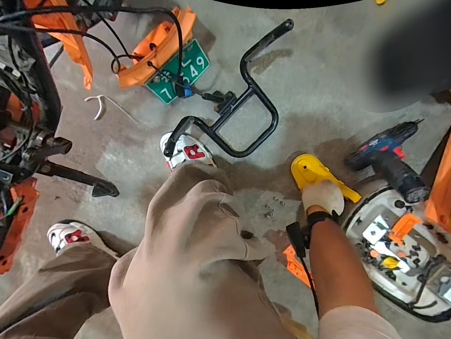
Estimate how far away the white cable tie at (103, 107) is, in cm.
62.5
